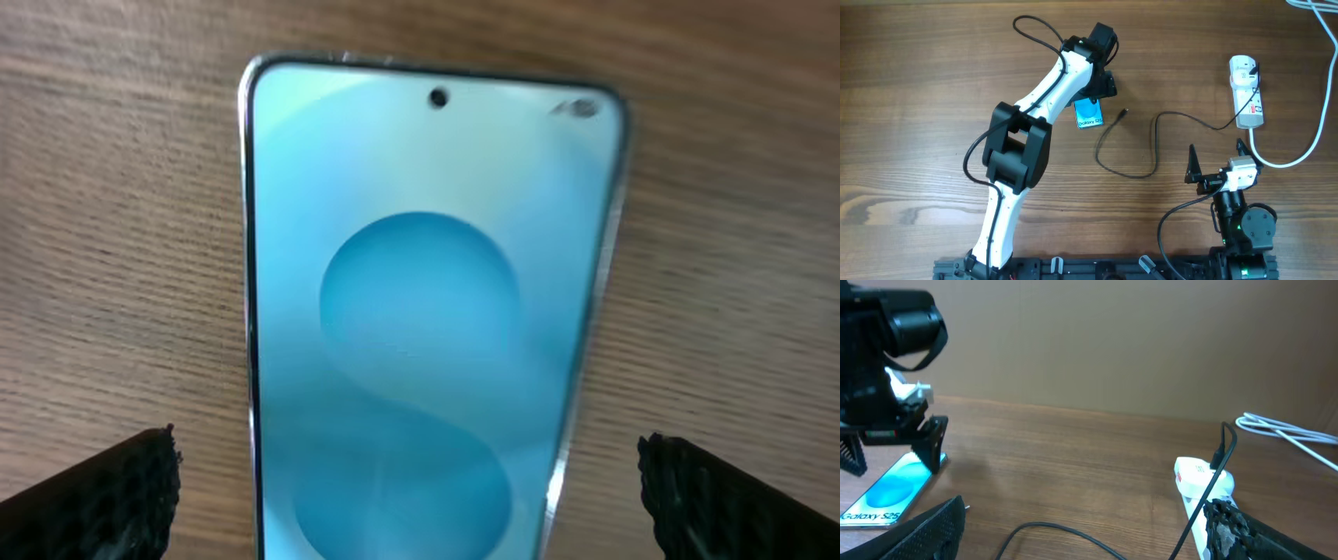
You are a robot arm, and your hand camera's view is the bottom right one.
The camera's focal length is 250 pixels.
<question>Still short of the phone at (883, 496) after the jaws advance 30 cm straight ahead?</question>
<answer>nope</answer>
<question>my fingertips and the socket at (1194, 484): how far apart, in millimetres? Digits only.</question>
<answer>278</answer>
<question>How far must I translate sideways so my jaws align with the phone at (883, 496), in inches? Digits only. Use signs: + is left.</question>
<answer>10.5</answer>
